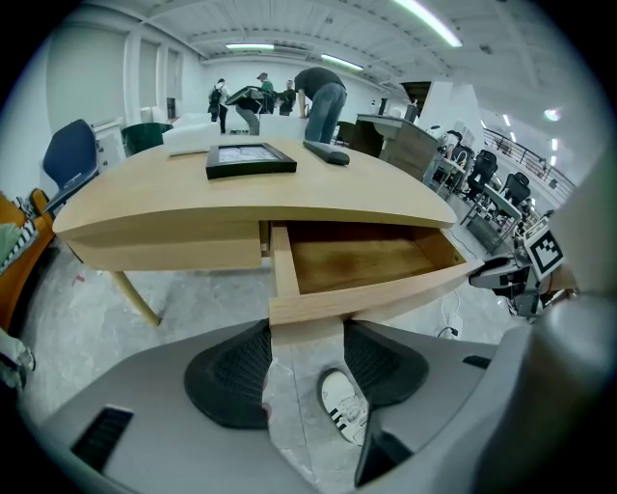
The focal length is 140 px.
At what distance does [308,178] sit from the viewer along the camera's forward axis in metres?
0.175

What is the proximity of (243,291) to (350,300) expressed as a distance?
51.2 centimetres

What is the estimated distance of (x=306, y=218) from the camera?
0.134m

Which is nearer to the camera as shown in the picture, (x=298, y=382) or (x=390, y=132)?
(x=298, y=382)

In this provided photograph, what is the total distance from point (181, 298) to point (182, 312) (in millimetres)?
55

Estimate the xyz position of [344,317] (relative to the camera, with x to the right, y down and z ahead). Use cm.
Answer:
(2.4, 4.5, 8.7)

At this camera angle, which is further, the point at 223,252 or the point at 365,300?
the point at 223,252

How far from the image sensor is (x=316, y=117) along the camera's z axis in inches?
52.63

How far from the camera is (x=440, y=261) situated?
0.622ft

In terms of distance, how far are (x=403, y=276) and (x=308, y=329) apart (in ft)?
0.520

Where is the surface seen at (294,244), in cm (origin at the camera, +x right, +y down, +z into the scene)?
(-1.5, -0.4, 17.7)

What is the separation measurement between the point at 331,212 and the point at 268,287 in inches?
18.67

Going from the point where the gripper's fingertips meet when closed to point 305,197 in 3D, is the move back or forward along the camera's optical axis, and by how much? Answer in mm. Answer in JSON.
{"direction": "forward", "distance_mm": 29}

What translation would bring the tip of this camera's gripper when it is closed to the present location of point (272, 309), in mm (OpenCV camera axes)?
(-27, -19, -34)

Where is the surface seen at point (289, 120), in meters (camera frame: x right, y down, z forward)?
(-0.208, -1.557, 1.423)

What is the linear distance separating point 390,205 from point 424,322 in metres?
0.689

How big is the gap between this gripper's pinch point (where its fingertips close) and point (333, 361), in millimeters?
428

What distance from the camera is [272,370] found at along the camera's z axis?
349 millimetres

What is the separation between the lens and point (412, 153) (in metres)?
0.897

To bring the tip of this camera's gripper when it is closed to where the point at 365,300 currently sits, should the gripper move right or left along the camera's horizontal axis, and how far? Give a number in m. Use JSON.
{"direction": "right", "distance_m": 0.030}

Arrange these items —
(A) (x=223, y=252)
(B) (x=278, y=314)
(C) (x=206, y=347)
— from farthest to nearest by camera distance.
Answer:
(A) (x=223, y=252) → (B) (x=278, y=314) → (C) (x=206, y=347)

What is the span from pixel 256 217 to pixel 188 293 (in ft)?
1.811

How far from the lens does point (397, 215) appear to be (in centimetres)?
15.8

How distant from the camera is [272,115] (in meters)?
1.361

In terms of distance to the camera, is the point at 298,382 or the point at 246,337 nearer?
the point at 246,337

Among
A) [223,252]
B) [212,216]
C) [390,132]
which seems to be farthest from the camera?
[390,132]

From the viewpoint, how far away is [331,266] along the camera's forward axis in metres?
0.164
